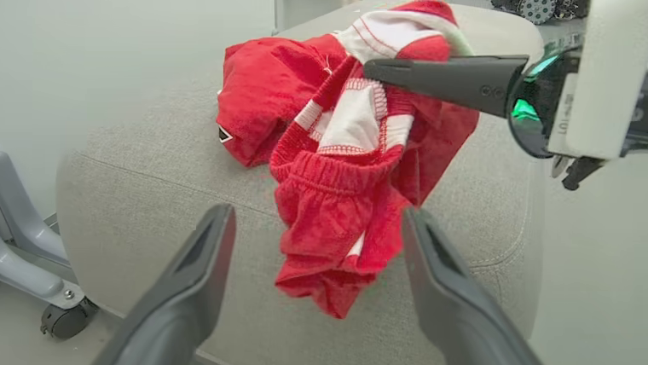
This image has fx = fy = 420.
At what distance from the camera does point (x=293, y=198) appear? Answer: 22.0 cm
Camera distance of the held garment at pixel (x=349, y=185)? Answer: 21.0 cm
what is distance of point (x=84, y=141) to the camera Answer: 48.0 cm
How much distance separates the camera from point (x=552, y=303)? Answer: 75.4 cm
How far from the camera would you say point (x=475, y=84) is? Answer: 20.4 cm
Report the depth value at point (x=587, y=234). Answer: 92.1 cm
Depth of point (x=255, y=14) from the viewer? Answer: 125.8 cm
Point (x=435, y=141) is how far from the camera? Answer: 24.2 cm
